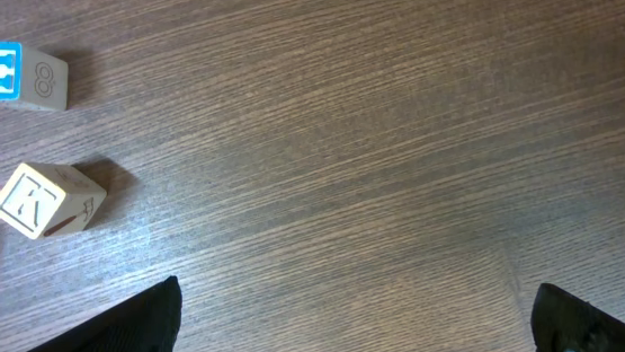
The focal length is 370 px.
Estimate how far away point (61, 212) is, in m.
0.189
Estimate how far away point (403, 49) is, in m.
0.219
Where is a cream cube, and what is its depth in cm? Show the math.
Pixel: (51, 196)
Edge pixels: (25, 235), (71, 167)
Span in pixels = sqrt((71 - 25)^2 + (235 - 167)^2) = 82 px
True span: about 4.2 cm
Distance from the camera = focal length * true span / span in pixels = 370 * 4.2 / 82 = 19.0 cm
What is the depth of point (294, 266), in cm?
21.0
